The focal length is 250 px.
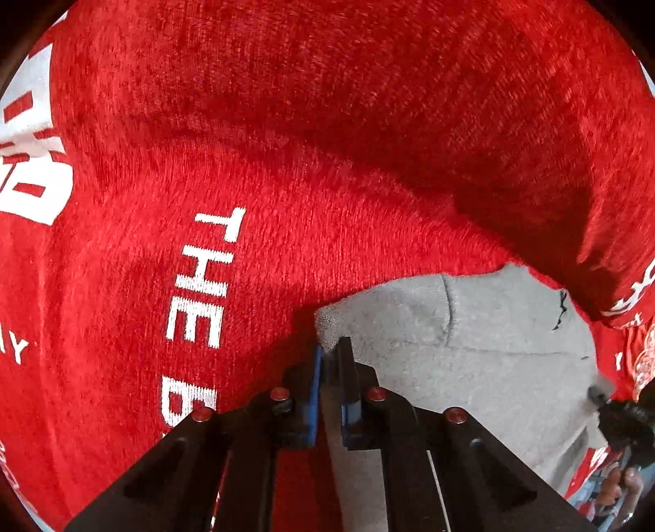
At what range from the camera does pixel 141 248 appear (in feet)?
0.447

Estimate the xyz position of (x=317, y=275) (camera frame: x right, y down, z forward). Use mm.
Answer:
(-7, -2, 152)

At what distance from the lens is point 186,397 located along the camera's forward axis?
0.378ft

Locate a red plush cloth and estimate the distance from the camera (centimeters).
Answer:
[286,172], 16.1 centimeters

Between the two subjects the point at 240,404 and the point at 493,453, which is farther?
the point at 240,404

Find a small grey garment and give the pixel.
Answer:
(482, 352)

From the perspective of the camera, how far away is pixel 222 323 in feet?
0.438

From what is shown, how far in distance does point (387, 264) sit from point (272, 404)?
0.116 metres

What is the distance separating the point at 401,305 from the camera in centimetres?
15.0

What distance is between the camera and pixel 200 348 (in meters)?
0.127

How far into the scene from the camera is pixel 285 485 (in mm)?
109

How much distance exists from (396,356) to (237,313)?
0.095 meters

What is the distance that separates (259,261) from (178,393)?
93 millimetres

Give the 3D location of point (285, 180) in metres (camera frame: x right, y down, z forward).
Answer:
(-0.029, -0.066, 0.161)

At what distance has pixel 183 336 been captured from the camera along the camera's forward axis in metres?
0.126

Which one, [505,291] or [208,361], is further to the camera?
[505,291]

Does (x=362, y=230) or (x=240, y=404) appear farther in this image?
(x=362, y=230)

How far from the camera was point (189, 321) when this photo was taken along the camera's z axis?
0.129 metres
